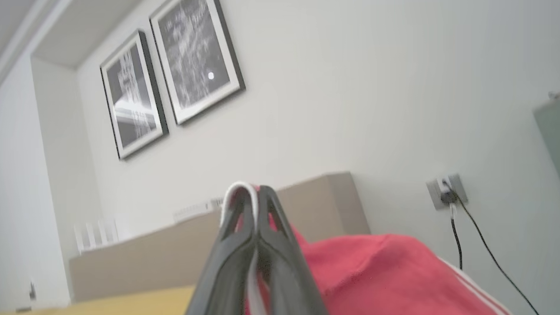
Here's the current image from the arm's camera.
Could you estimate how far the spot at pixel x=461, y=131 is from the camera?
around 0.9 m
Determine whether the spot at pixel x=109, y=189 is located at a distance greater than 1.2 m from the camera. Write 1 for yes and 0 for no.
1
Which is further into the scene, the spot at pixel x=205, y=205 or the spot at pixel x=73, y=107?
the spot at pixel x=73, y=107
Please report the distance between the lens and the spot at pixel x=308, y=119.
around 1.1 m
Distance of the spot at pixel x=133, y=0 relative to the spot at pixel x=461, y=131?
around 1.7 m
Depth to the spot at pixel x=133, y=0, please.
around 1.6 m
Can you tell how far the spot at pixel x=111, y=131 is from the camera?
around 1.7 m
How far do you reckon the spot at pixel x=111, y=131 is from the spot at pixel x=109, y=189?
around 0.4 m
